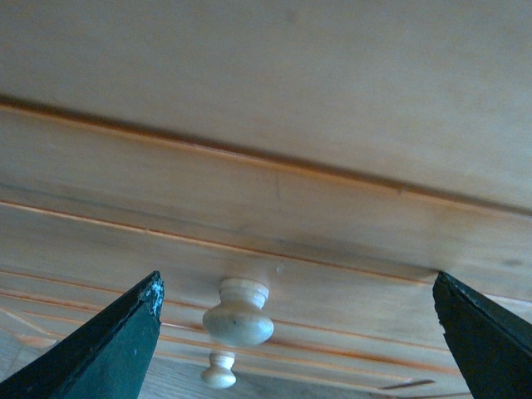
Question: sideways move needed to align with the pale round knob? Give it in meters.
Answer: 0.017 to the left

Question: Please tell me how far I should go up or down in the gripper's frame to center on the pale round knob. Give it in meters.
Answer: 0.013 down

